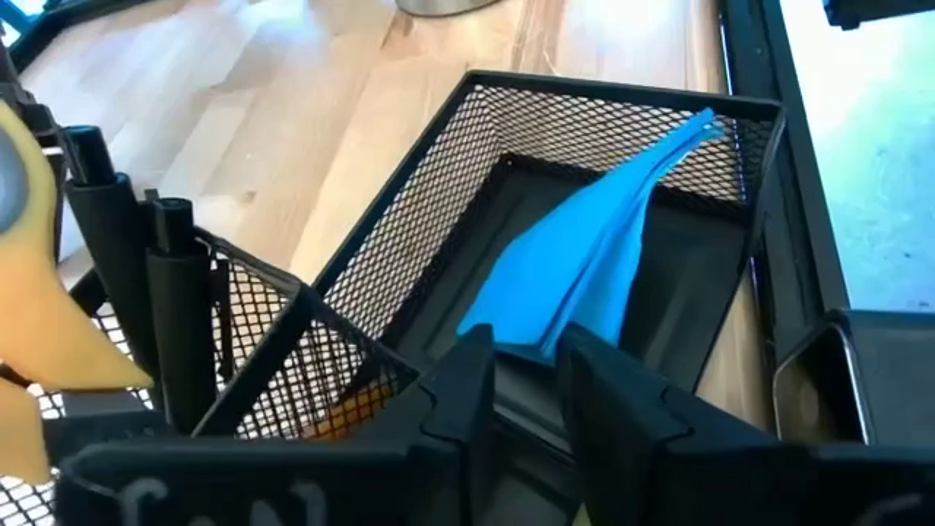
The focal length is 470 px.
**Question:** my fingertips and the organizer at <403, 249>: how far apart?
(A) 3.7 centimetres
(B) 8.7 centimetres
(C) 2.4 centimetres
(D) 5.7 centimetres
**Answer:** B

